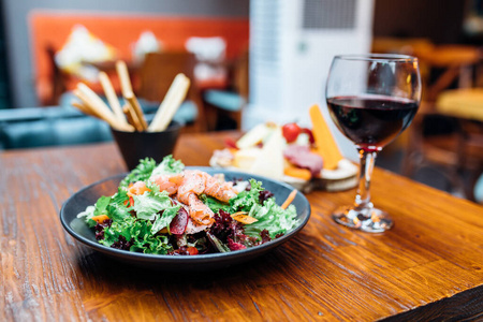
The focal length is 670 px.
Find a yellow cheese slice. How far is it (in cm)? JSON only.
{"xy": [324, 140], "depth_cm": 92.6}
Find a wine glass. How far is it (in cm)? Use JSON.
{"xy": [370, 118], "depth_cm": 74.5}
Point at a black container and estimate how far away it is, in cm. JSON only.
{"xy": [146, 144], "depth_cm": 89.1}
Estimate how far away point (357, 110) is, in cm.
74.5
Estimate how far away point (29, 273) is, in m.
0.663
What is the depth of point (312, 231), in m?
0.760
